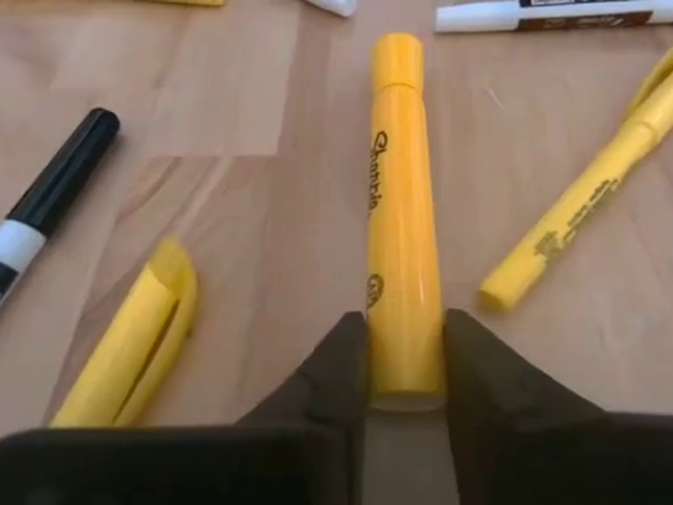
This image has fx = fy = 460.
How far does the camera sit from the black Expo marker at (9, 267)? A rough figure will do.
124 mm.

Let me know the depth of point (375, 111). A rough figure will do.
It's about 138 mm away.

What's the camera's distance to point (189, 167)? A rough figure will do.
The depth is 148 mm.

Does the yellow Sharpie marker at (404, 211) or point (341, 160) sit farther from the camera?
Farther: point (341, 160)

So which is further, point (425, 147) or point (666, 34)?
I'd go with point (666, 34).

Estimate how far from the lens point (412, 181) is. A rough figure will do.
I'd estimate 119 mm.

